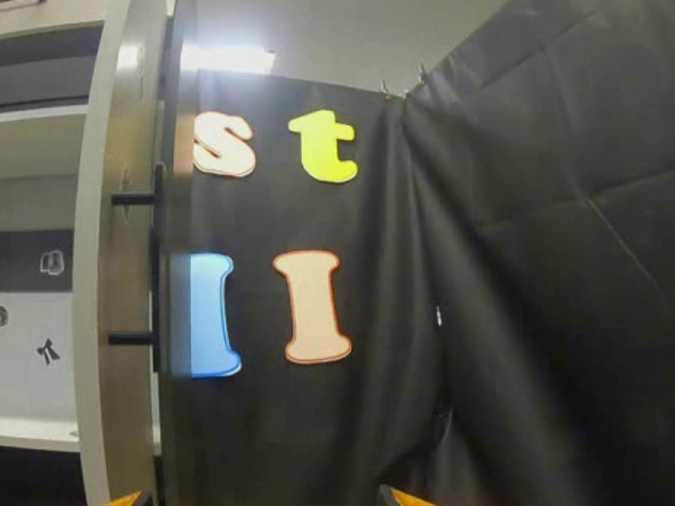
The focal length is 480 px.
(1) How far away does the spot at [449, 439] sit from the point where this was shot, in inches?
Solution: 41.4 inches
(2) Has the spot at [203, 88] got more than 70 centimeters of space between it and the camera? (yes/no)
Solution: yes
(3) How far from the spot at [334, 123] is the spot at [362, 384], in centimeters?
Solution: 82.0 centimeters
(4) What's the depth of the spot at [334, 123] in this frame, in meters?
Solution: 1.311 meters
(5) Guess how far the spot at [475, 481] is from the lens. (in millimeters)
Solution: 943 millimeters
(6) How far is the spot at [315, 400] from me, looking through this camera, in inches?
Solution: 40.6 inches
